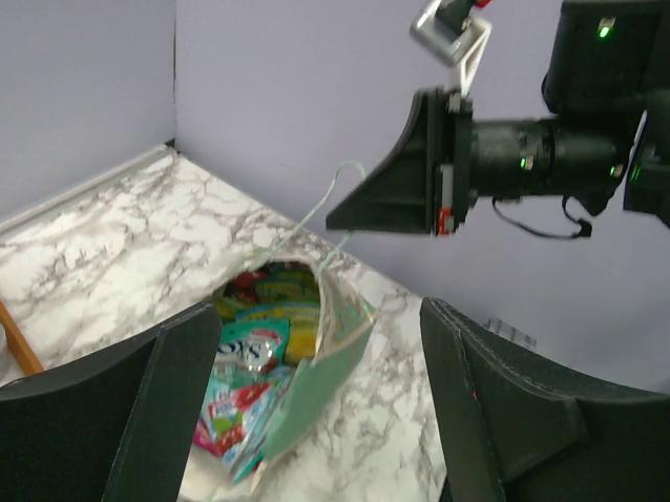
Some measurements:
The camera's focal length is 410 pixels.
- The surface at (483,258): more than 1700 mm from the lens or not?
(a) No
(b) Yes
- a
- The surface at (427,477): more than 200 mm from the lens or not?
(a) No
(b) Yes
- b
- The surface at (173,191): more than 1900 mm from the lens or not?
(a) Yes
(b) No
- b
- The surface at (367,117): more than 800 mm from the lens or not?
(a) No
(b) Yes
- a
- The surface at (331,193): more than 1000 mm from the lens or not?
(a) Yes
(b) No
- b
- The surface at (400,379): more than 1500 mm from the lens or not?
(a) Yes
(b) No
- b
